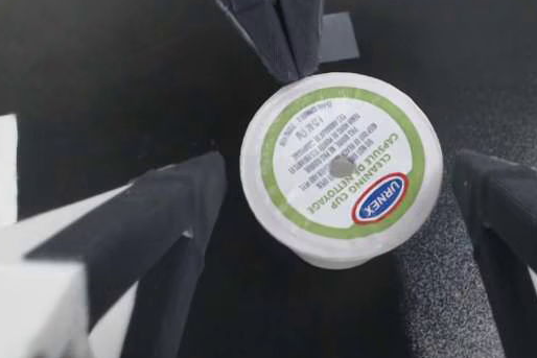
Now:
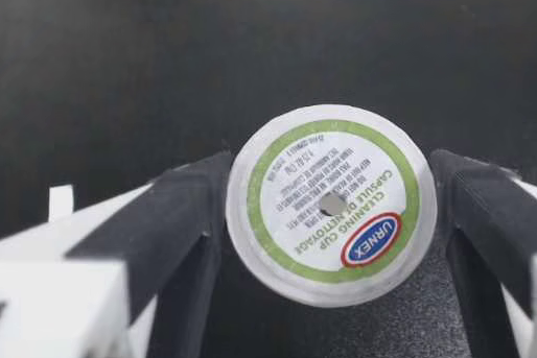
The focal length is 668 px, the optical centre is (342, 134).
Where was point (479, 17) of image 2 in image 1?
out of view
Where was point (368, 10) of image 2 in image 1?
out of view
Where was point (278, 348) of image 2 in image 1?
[270, 328]
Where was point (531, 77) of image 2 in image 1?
out of view
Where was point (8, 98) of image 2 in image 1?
out of view
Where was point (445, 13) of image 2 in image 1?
out of view
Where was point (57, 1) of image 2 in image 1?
out of view
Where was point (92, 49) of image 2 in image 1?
out of view
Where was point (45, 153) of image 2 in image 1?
out of view
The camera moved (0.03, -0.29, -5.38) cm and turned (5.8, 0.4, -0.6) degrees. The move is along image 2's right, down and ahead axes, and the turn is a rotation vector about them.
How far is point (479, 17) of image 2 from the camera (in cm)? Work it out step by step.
Match in image 1: out of view, so can't triangulate
Estimated depth ≈ 30.2 cm
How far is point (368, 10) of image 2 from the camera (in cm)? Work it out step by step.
Match in image 1: out of view, so can't triangulate
Estimated depth ≈ 30.1 cm
